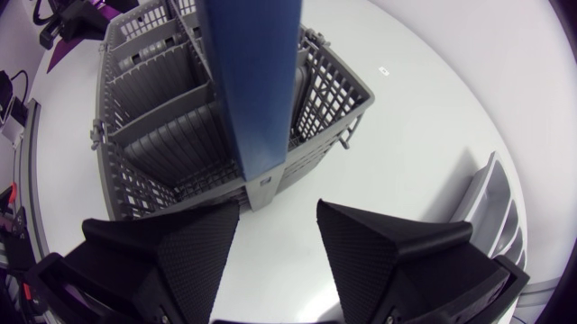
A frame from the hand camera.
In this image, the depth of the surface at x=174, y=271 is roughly 43 mm.
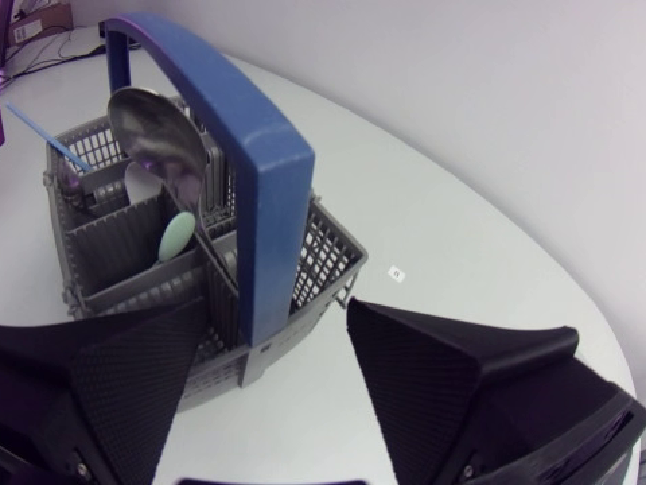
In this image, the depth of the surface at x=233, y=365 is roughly 143 mm.
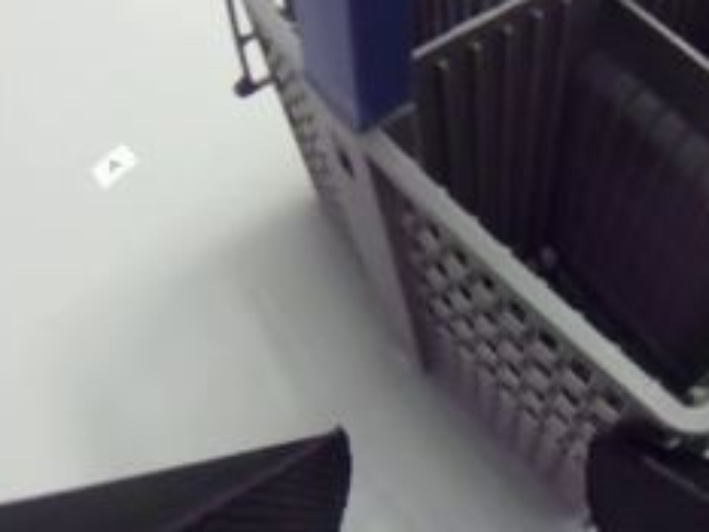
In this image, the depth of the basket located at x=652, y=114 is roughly 146 mm.
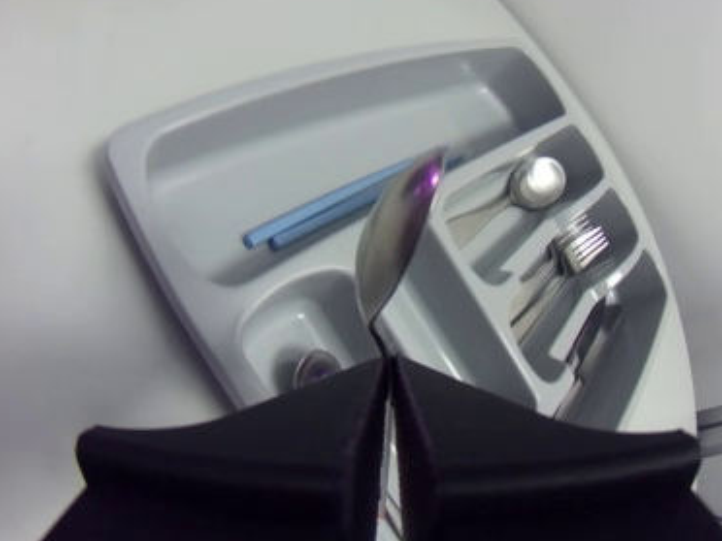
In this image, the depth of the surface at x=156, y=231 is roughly 152 mm.
